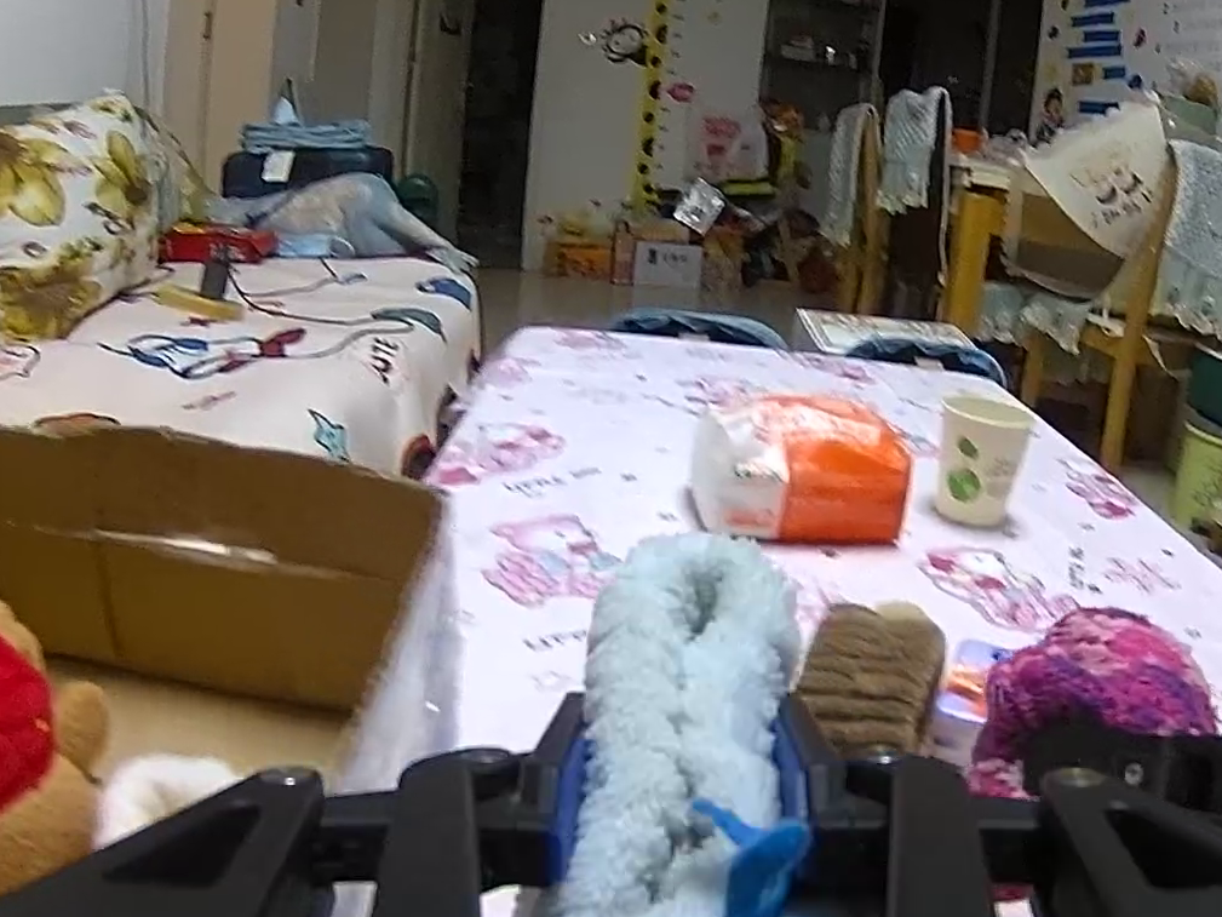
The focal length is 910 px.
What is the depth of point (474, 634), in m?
0.357
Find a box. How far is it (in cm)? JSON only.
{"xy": [210, 551], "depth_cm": 24.9}
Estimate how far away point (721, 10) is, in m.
3.332
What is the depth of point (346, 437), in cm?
84.3
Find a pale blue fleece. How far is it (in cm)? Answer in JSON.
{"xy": [688, 721], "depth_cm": 11.6}
